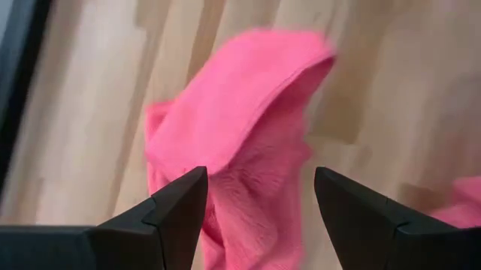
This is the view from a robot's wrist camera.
* **loose pink towel (x, y):** [240, 128]
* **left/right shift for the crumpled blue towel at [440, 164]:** no crumpled blue towel in view
